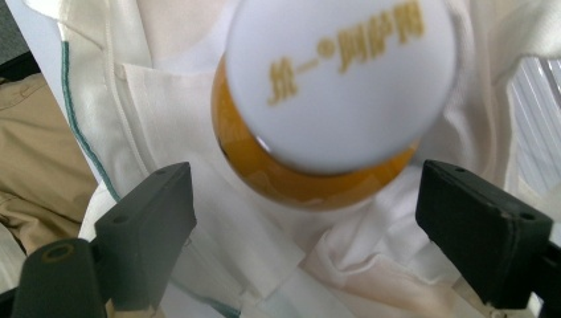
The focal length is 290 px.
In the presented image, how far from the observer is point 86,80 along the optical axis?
0.128 meters

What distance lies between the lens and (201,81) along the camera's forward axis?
200mm

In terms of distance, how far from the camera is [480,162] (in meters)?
0.125

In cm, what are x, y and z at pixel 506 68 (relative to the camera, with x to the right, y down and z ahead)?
(8.2, -3.3, 10.3)

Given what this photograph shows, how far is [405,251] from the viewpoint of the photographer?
158 millimetres

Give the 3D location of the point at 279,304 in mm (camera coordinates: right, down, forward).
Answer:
(0, 76, 150)

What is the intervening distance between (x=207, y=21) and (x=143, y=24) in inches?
1.73

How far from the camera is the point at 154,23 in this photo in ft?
0.656

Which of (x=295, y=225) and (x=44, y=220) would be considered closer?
(x=295, y=225)

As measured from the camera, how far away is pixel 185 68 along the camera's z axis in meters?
0.200

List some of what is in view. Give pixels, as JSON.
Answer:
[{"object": "orange bottle", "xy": [310, 175]}]

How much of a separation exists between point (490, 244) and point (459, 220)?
1.1cm

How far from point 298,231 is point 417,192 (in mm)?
85

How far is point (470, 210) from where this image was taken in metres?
0.075

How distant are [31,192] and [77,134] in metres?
0.260

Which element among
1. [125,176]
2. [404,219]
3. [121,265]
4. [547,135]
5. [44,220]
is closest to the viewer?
[121,265]

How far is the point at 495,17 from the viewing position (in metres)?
0.110
